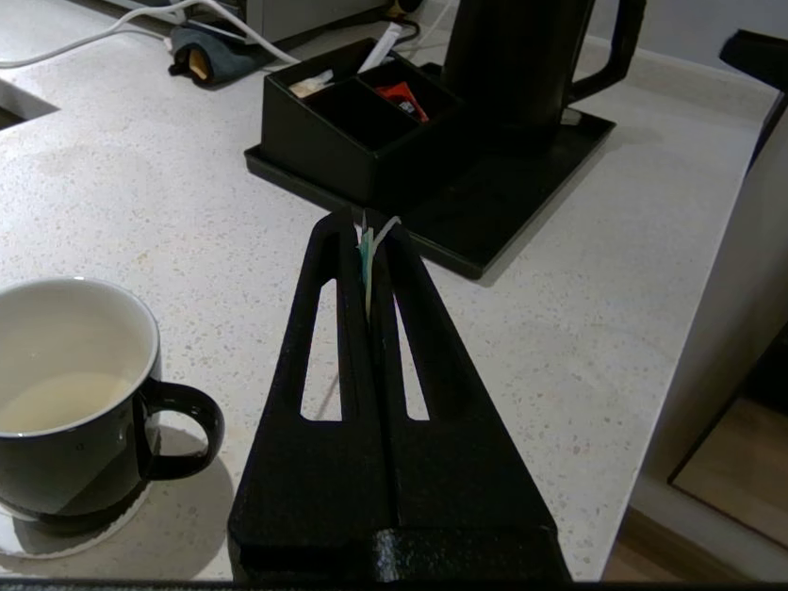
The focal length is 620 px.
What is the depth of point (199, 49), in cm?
69.2
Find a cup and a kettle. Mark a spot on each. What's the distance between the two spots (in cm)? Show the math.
Cup: at (45, 405), depth ≈ 29.9 cm
Kettle: at (531, 28), depth ≈ 55.5 cm
Difference across the image ≈ 43.0 cm
Depth difference = 55.5 − 29.9 = 25.6 cm
Distance = √(difference across the image² + depth difference²) = √(43.0² + 25.6²) = 50.0 cm
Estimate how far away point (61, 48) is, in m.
0.749
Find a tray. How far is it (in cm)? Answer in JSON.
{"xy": [511, 197], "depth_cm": 54.6}
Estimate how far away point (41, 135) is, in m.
0.580
